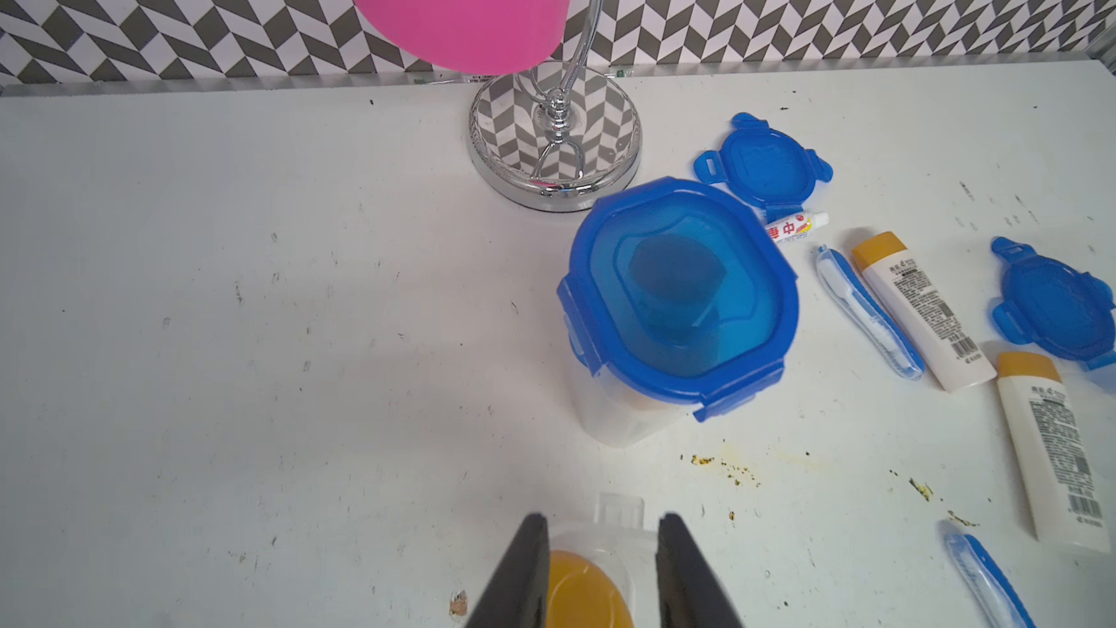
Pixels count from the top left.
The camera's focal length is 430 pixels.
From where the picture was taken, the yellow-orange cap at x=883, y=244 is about 34 cm away.
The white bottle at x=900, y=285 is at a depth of 33 cm.
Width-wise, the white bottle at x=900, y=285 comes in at 3 cm.
